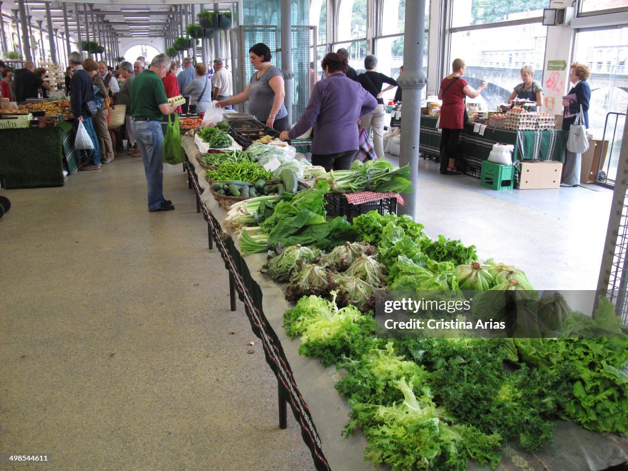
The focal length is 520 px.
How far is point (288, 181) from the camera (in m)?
3.660
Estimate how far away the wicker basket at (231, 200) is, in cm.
376.2
